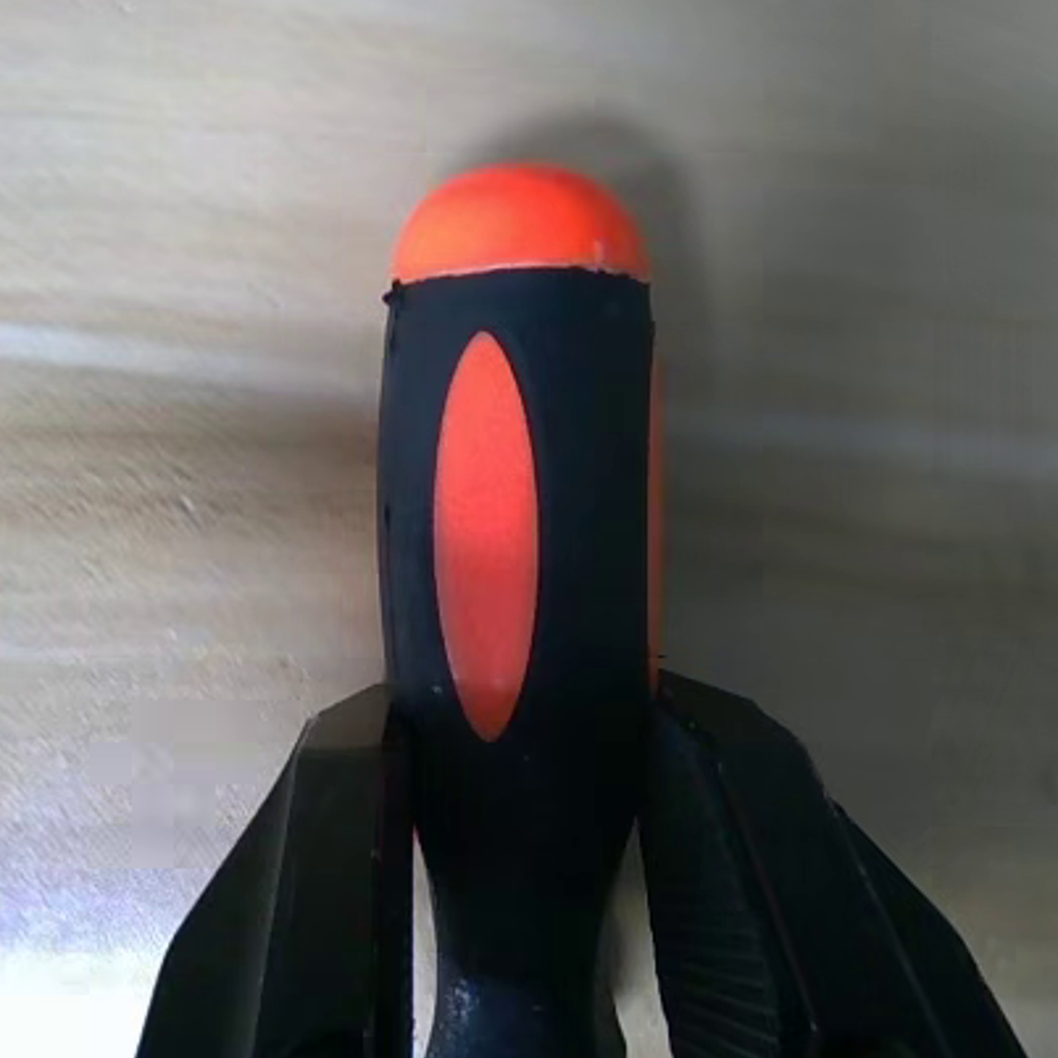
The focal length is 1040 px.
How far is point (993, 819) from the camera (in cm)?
11.3
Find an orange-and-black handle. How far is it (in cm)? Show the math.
Position in the image: (517, 398)
Endpoints: (388, 664), (651, 664)
Span in the image = 651 − 388 = 263 px
Actual span ≈ 2.3 cm
Distance from the camera = focal length × actual span ÷ span in the image = 1040 × 2.3 ÷ 263 = 9.1 cm
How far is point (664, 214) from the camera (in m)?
0.107
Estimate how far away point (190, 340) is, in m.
0.106
